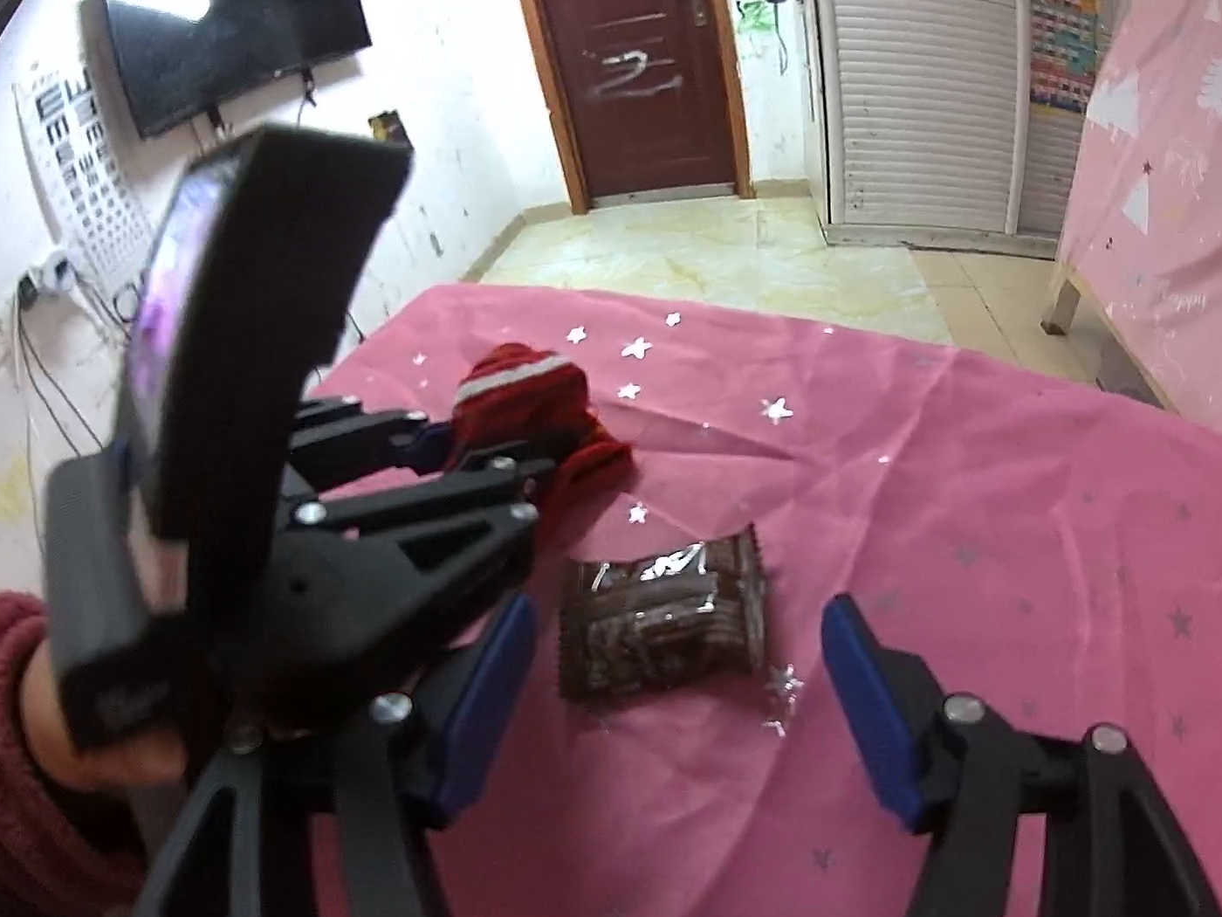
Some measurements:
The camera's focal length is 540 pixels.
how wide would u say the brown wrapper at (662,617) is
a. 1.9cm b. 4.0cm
b
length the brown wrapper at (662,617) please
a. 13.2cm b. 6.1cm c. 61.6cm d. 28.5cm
b
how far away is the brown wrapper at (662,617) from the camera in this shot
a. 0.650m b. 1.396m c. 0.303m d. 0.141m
d
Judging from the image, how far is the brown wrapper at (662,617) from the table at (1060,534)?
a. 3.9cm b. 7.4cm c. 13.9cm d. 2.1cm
c
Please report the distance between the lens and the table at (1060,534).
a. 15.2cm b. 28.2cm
a
